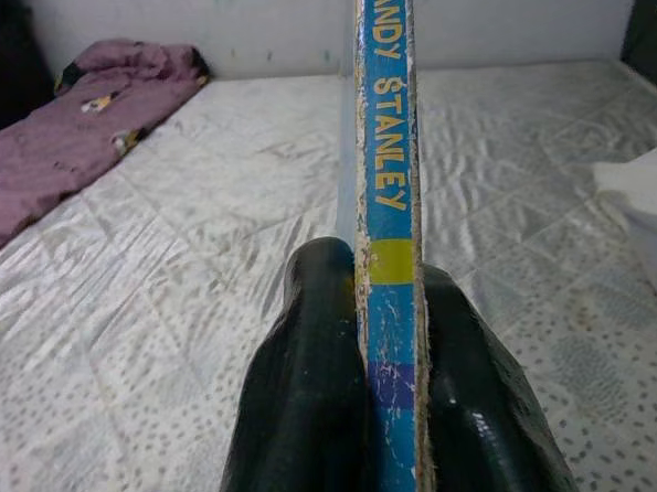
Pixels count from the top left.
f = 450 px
closest to cam between pixel (x=419, y=265) and pixel (x=78, y=404)?
Pixel (x=419, y=265), it seems.
Which object has the greater depth, pixel (x=552, y=110) or pixel (x=399, y=253)?
Pixel (x=552, y=110), I'd say.
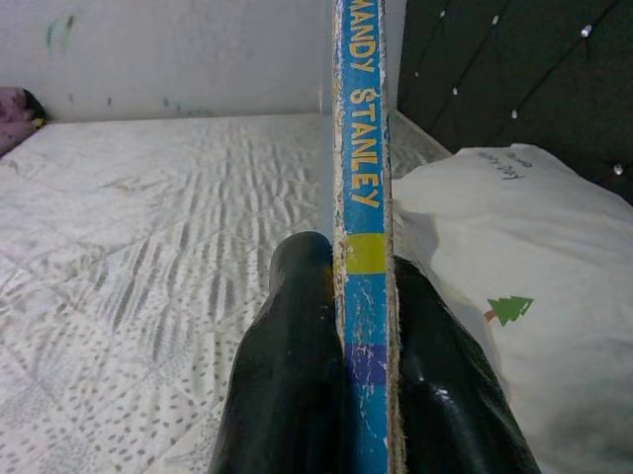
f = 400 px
closest to cam between pixel (x=580, y=402) and pixel (x=502, y=354)?
Pixel (x=580, y=402), it seems.
Which object has the greater depth, pixel (x=298, y=189) or pixel (x=564, y=434)?
Pixel (x=298, y=189), I'd say.
